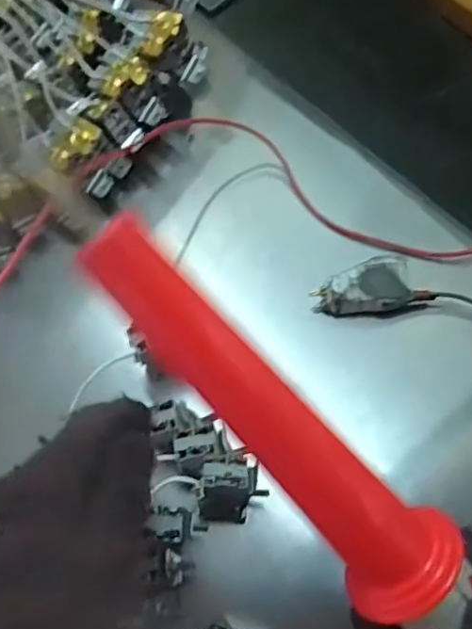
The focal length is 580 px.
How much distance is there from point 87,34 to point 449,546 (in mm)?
553

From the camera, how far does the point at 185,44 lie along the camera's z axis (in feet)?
1.936

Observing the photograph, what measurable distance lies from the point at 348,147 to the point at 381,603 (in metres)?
0.477

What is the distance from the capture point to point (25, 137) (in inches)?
20.29

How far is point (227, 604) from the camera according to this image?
0.424 metres

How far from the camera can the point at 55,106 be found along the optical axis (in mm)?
520

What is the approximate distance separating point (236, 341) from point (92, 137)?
411mm

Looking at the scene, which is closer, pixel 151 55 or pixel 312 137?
pixel 151 55

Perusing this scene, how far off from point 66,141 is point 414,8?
0.368m

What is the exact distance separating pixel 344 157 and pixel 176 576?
1.359 feet

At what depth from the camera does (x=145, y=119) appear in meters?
0.550

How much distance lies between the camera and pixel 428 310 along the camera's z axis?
0.508 metres

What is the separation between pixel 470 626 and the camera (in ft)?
0.600

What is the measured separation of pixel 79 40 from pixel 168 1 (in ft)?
0.290

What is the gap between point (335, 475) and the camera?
181 millimetres

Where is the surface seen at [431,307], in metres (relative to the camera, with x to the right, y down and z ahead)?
(0.169, -0.004, 0.504)

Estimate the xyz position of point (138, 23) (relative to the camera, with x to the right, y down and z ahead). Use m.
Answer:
(-0.087, -0.259, 0.563)

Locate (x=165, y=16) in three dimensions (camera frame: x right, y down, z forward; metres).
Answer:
(-0.063, -0.265, 0.564)

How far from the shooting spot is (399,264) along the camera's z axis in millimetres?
490
